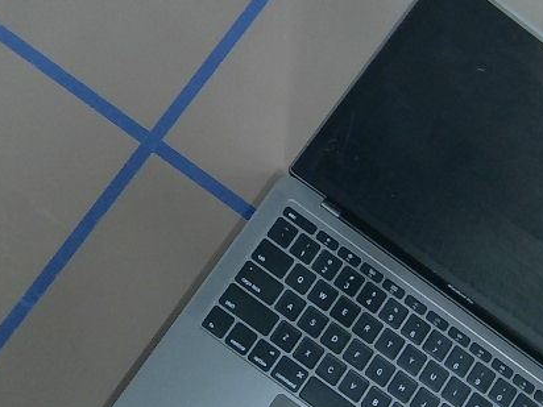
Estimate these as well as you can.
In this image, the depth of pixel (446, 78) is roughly 11.6in.
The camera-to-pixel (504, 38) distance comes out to 10.3in.
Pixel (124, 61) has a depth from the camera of 17.1in.
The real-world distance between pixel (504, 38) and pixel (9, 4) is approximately 13.4in.
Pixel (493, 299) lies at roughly 16.5in from the camera.
